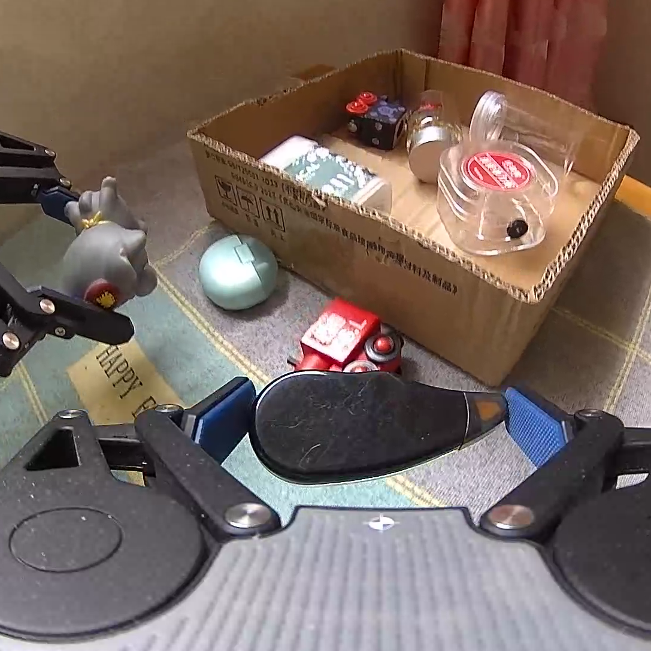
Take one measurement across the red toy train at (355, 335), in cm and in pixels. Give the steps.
Actual size ~ 5.1 cm
Endpoints: (304, 333), (401, 337)
Size in pixels = sqrt((401 - 304)**2 + (337 - 333)**2) = 97 px
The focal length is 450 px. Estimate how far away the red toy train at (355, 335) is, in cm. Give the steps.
Distance from the camera = focal length * actual size / size in pixels = 450 * 5.1 / 97 = 23.7 cm
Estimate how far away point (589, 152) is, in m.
0.357
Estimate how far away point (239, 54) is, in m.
0.465
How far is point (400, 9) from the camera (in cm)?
62.5
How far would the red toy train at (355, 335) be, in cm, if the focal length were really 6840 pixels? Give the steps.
Distance from the camera = focal length * actual size / size in pixels = 6840 * 5.1 / 97 = 359.6 cm
